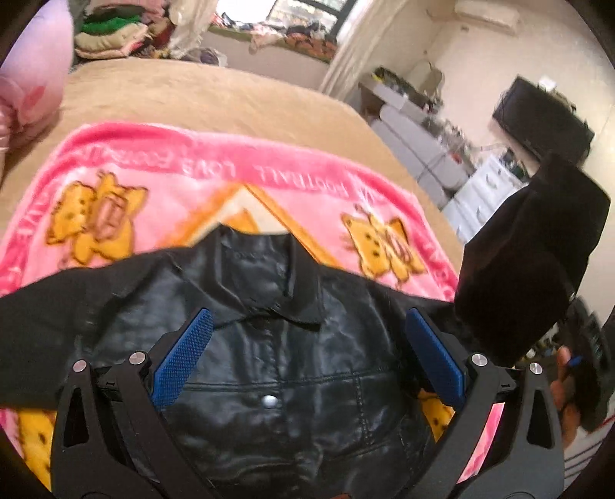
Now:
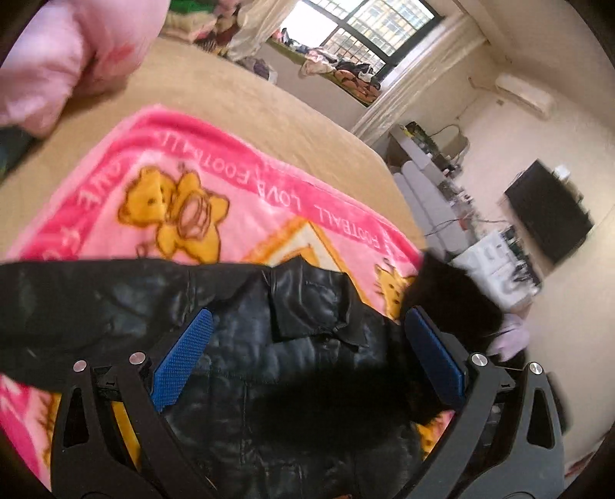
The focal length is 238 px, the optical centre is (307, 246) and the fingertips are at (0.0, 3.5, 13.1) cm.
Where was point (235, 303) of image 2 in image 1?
[139, 297]
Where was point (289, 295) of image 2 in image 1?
[203, 277]
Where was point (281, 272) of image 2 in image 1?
[193, 252]
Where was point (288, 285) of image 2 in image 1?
[201, 265]
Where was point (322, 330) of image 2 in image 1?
[256, 312]
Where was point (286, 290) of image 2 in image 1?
[199, 272]
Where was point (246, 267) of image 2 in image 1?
[156, 255]
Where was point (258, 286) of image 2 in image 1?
[167, 273]
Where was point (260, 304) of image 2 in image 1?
[171, 294]
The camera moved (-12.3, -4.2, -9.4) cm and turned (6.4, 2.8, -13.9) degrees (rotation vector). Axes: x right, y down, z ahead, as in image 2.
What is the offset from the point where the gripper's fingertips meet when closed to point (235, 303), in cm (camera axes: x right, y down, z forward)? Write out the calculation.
In image 1: (139, 297)
Lens distortion: too large to triangulate
Depth by eye ≈ 30.1 cm
Right of the camera ≈ -9.6 cm
Down from the camera ≈ 7.6 cm
Offset = (right, down, depth) − fingertips = (-9.6, 7.6, 30.1) − (0.0, 3.5, 13.1) = (-9.6, 4.1, 17.0) cm
Between the fingers? no
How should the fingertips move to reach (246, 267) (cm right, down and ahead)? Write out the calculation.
In image 1: (156, 255)
Lens distortion: too large to triangulate
Depth by eye ≈ 34.4 cm
Right of the camera ≈ -9.0 cm
Down from the camera ≈ 3.2 cm
Offset = (right, down, depth) − fingertips = (-9.0, 3.2, 34.4) − (0.0, 3.5, 13.1) = (-9.0, -0.3, 21.3) cm
Between the fingers? no
